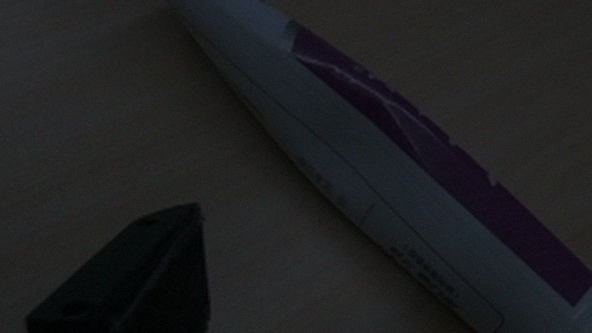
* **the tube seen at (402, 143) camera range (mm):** 137
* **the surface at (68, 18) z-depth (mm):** 202
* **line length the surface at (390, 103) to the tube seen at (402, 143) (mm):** 11
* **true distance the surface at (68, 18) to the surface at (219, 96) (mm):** 62
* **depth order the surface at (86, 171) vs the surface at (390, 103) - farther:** surface at (86, 171)
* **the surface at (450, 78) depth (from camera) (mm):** 200
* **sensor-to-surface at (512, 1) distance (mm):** 234
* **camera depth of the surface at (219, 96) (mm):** 186
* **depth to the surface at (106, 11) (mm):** 206
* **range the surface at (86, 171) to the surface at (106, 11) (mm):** 71
